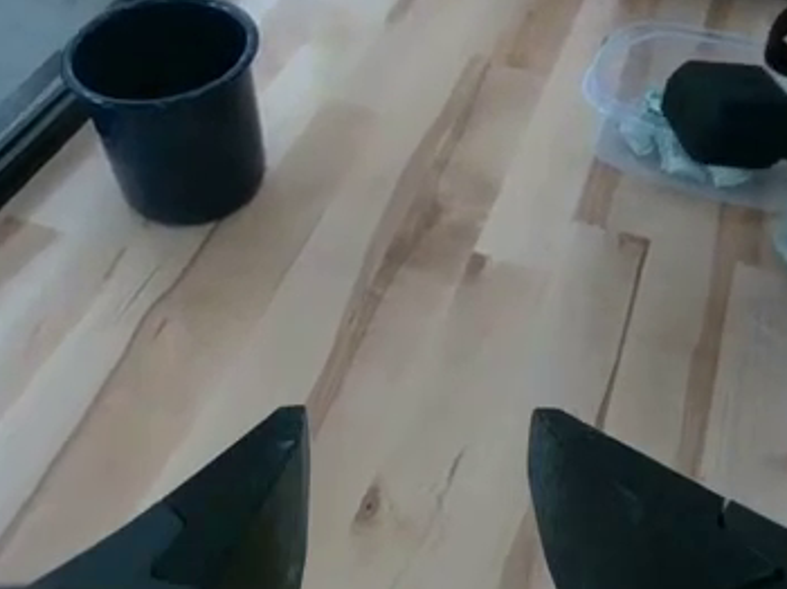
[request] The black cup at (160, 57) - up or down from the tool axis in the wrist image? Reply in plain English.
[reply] Go up to aim at the black cup at (160, 57).
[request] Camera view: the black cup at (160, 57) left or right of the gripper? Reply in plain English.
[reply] That's left.
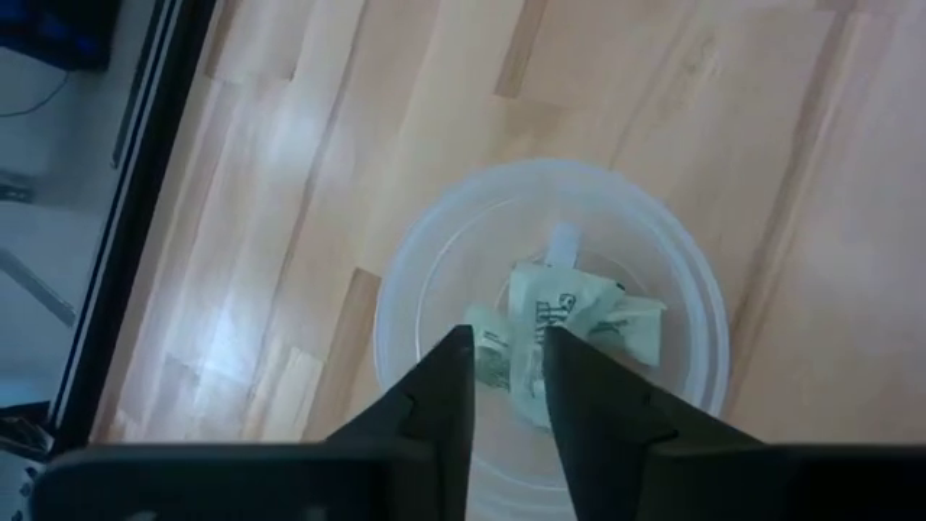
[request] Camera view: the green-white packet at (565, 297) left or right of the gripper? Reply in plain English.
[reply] That's right.
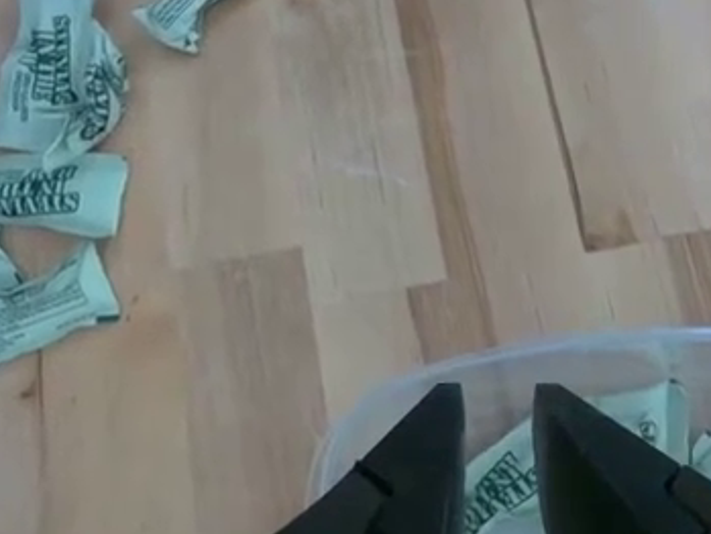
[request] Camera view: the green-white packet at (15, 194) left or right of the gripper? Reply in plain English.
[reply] That's left.
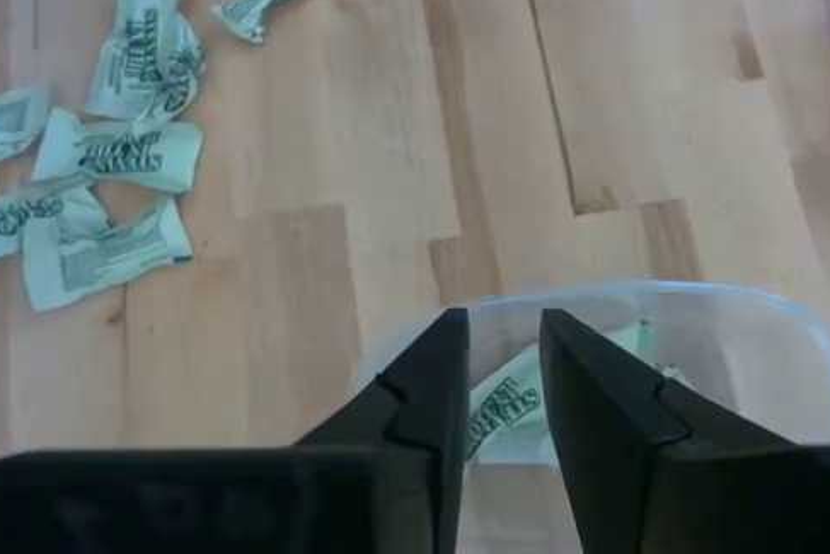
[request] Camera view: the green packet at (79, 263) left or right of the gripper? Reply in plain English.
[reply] That's left.
